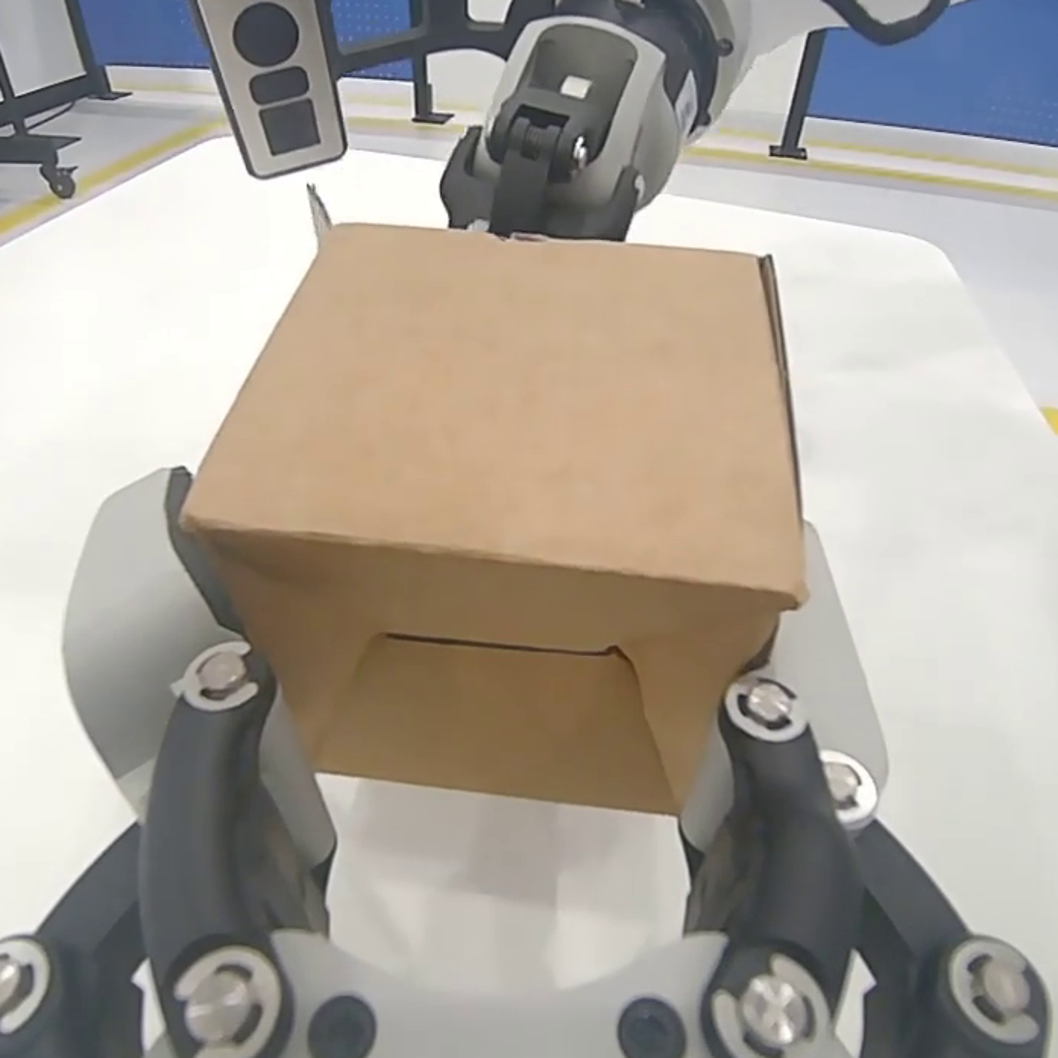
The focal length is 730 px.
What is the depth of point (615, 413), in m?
0.105
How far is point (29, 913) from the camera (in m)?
0.164
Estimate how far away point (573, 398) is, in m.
0.106
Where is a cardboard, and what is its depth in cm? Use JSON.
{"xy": [492, 495], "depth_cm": 9.4}
